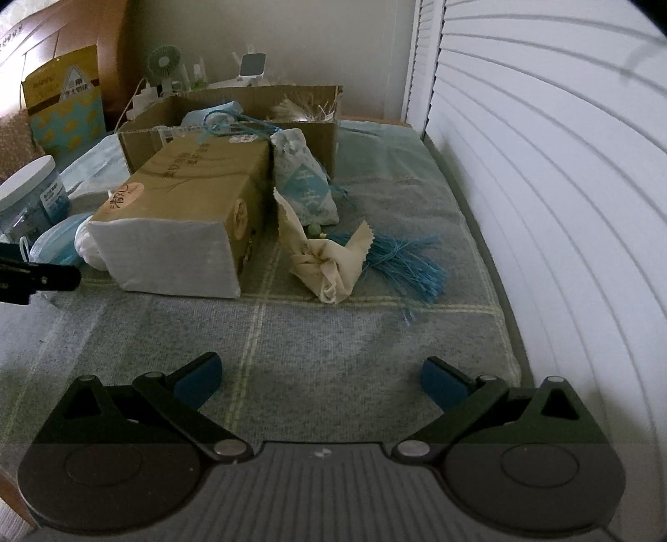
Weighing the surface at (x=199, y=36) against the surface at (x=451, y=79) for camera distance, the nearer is the surface at (x=451, y=79).
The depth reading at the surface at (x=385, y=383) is 14.7 cm.
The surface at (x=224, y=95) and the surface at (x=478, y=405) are 41.2 cm apart.
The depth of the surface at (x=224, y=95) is 33.0 cm.
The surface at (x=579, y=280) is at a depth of 12.3 cm.
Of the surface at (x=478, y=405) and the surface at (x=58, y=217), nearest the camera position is the surface at (x=478, y=405).
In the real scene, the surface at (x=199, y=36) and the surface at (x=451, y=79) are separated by 87.2 cm, point to point.
